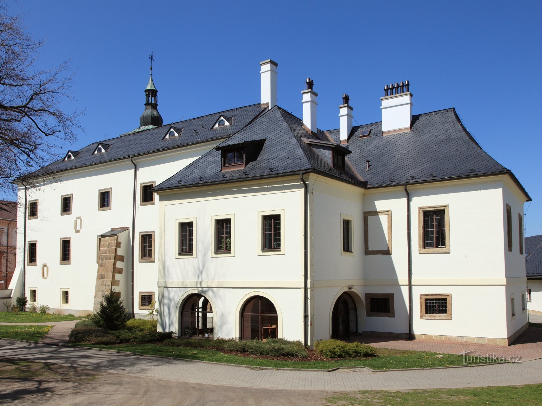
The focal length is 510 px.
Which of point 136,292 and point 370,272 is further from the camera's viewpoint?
point 136,292

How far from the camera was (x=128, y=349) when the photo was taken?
17.5 m

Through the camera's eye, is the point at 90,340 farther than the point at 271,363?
Yes

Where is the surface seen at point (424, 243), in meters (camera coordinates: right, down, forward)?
(6.39, 1.69, 21.18)

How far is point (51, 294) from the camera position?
3403cm

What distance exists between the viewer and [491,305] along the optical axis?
19497 millimetres

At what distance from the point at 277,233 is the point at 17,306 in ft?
82.2

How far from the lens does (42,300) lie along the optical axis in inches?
1363

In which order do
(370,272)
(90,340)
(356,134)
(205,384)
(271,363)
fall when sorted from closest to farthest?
(205,384) < (271,363) < (90,340) < (370,272) < (356,134)

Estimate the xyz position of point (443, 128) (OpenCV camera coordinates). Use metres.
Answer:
(8.12, -3.52, 23.94)

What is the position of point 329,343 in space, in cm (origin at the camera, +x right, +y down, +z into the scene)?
(193, 462, 1671)

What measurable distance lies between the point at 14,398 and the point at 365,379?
332 inches

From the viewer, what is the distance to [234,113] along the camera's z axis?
29493mm

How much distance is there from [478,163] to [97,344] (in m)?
16.4

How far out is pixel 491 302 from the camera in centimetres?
1950

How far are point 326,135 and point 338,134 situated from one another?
91cm

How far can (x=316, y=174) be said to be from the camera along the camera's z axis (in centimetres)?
1881

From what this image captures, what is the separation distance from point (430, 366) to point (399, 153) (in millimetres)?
11420

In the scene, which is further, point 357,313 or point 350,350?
point 357,313

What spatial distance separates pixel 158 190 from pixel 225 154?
3.37 metres

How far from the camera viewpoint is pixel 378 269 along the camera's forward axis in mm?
22122

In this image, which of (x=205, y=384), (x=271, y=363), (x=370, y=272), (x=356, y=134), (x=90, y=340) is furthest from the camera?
(x=356, y=134)

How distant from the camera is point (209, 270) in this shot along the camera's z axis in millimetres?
20464
